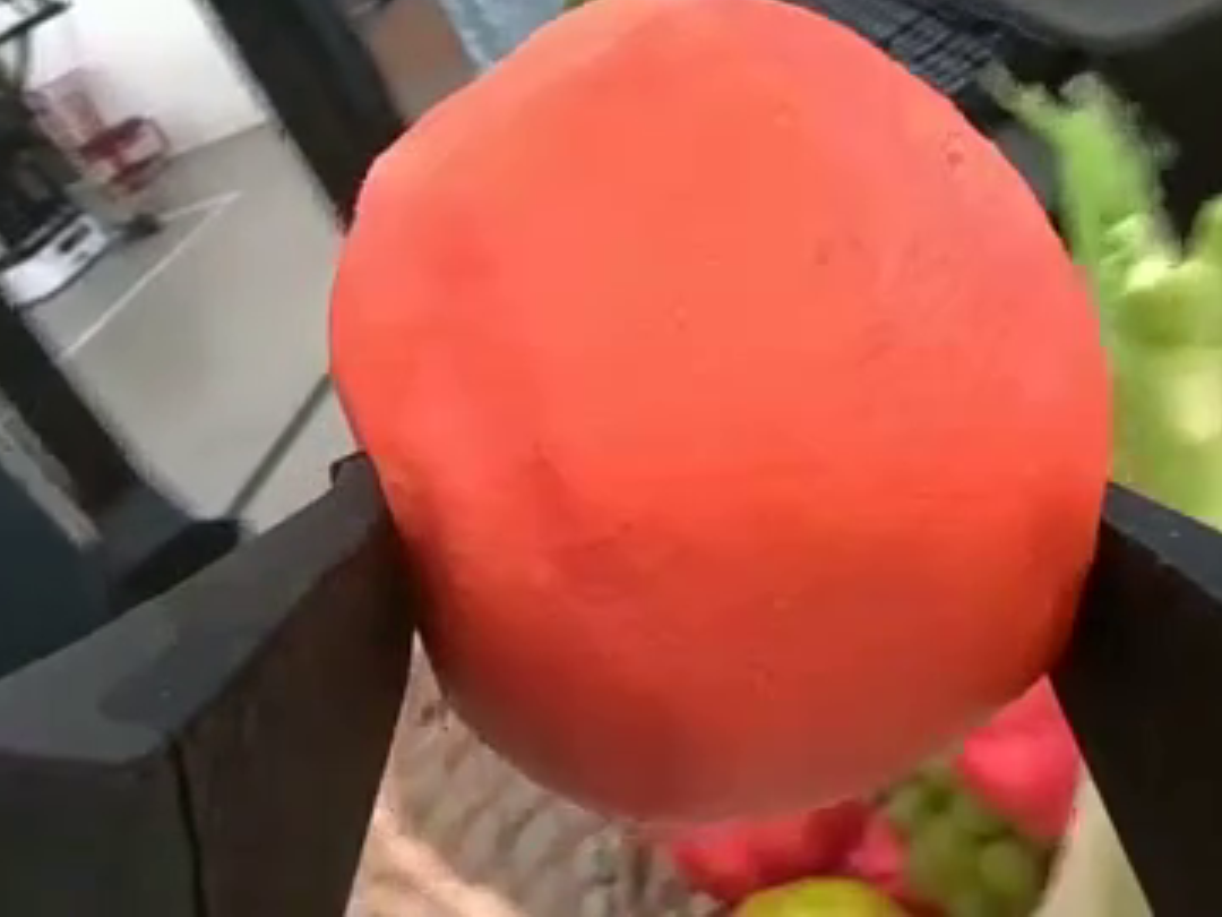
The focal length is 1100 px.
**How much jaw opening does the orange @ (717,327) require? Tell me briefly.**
About 0.056 meters across.

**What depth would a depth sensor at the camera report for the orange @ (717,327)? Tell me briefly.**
About 0.075 meters.

